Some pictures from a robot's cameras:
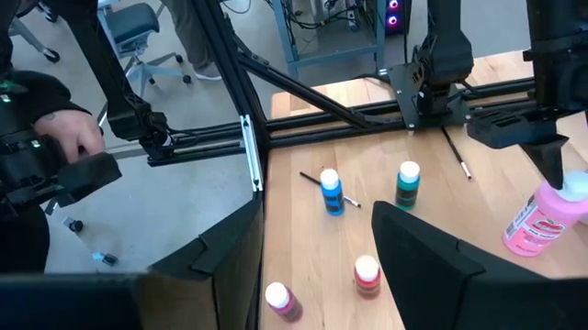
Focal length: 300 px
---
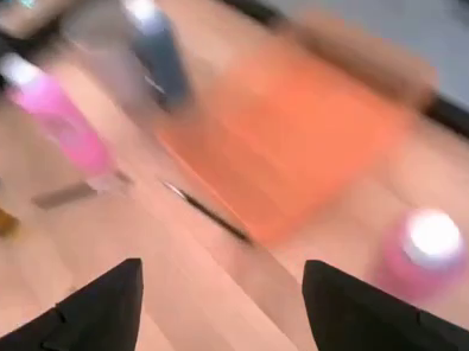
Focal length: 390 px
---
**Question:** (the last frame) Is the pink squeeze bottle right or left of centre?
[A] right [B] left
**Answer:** [B] left

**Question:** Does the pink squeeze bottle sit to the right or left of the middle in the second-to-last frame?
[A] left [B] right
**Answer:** [B] right

